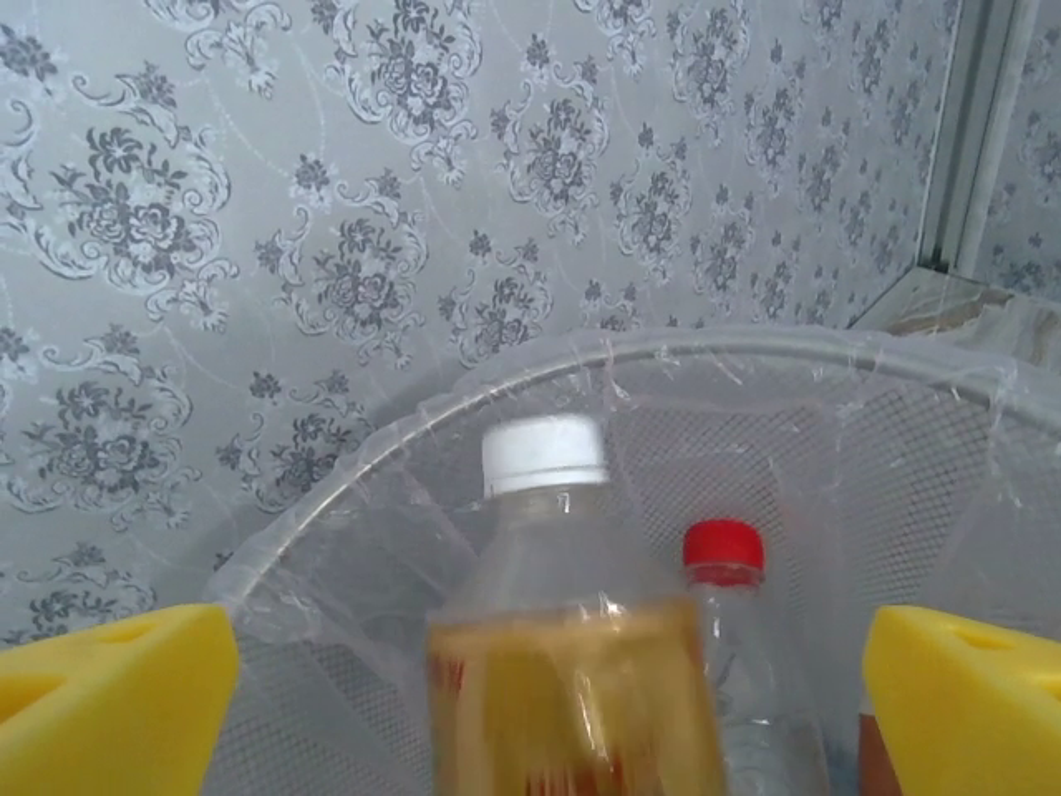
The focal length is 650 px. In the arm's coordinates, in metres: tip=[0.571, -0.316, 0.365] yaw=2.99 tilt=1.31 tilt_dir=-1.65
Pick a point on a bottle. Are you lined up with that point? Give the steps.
Bottle: at (569, 689)
Going straight down, the gripper lands at: (613, 773)
Gap right in the picture ≈ -0.006 m
Gap up in the picture ≈ 0.013 m
Picture right, in the arm's axes = (cos(yaw), sin(yaw)) = (cos(2.99), sin(2.99)) = (-0.989, 0.151)
Picture up, in the arm's axes = (-sin(yaw), cos(yaw)) = (-0.151, -0.989)
Move = gap right × picture right + gap up × picture up = -0.006 × (-0.989, 0.151) + 0.013 × (-0.151, -0.989) = (0.004, -0.014) m
Target = tip + move = (0.571, -0.316) + (0.004, -0.014) = (0.575, -0.330) m
Distance to move = √(0.004² + (-0.014)²) = 0.015 m
Lined up (within 0.02 m)? 0.015 < 0.02, so yes
